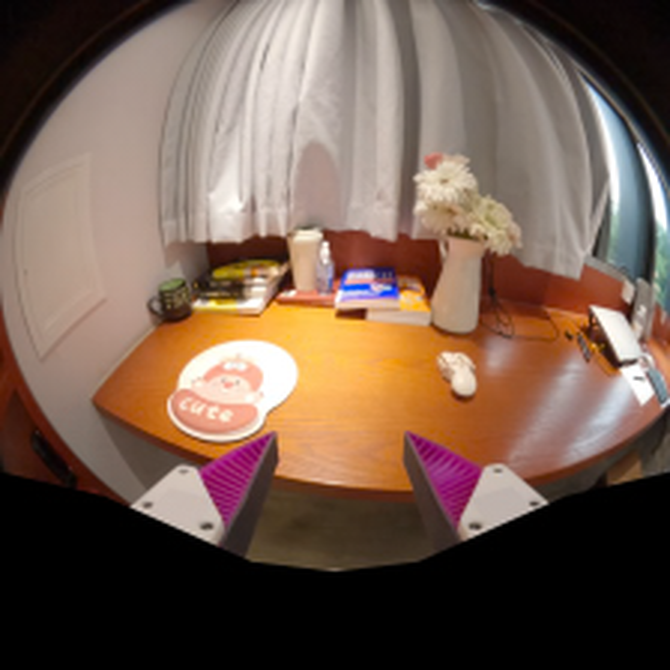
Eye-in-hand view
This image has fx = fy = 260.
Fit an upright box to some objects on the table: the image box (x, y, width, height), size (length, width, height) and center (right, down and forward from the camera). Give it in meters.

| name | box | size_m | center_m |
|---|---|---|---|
| cartoon mouse pad | [168, 341, 131, 102] | [0.240, 0.211, 0.020] | [-0.186, 0.079, 0.421] |

